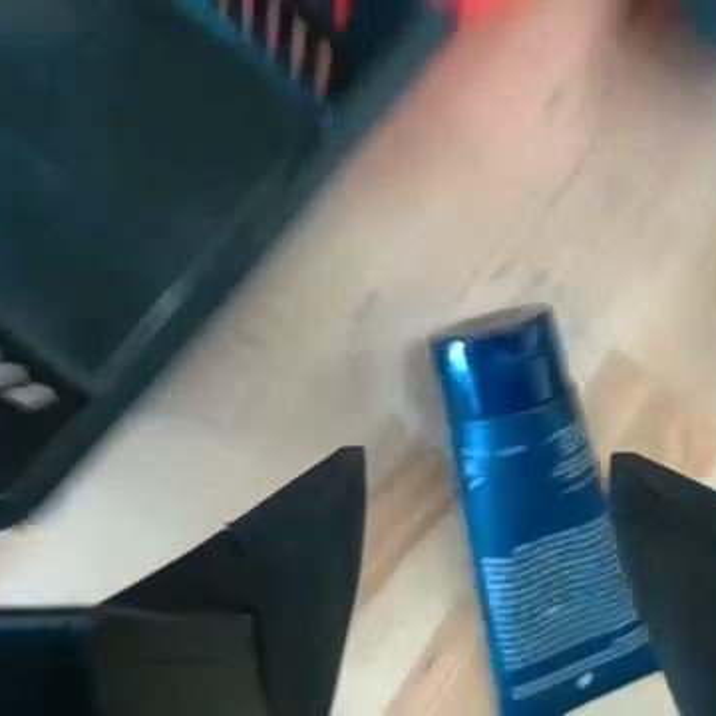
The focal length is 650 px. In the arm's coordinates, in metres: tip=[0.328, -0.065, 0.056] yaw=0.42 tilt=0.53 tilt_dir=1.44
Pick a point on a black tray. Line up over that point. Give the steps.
Black tray: at (28, 237)
Where the gripper would land: (415, 461)
Offset right in the picture ≈ -0.085 m
Offset up in the picture ≈ 0.049 m
Picture right, in the arm's axes = (cos(yaw), sin(yaw)) = (cos(0.42), sin(0.42)) = (0.913, 0.408)
Picture up, in the arm's axes = (-sin(yaw), cos(yaw)) = (-0.408, 0.913)
Move = offset right · picture right + offset up · picture up = -0.085 · (0.913, 0.408) + 0.049 · (-0.408, 0.913) = (-0.098, 0.010) m
Goal = tip + move = (0.328, -0.065) + (-0.098, 0.010) = (0.230, -0.055) m
Distance to move = √((-0.098)² + 0.010²) = 0.099 m
Lined up to begin with (within 0.02 m)? 0.099 ≥ 0.02, so no
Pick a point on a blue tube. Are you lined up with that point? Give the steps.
Blue tube: at (530, 522)
Where the gripper would land: (415, 461)
Offset right in the picture ≈ 0.020 m
Offset up in the picture ≈ -0.012 m
Picture right, in the arm's axes = (cos(yaw), sin(yaw)) = (cos(0.42), sin(0.42)) = (0.913, 0.408)
Picture up, in the arm's axes = (-sin(yaw), cos(yaw)) = (-0.408, 0.913)
Move = offset right · picture right + offset up · picture up = 0.020 · (0.913, 0.408) + (-0.012) · (-0.408, 0.913) = (0.023, -0.003) m
Goal = tip + move = (0.328, -0.065) + (0.023, -0.003) = (0.351, -0.068) m
Distance to move = √(0.023² + (-0.003)²) = 0.023 m
Lined up (within 0.02 m)? 0.023 ≥ 0.02, so no
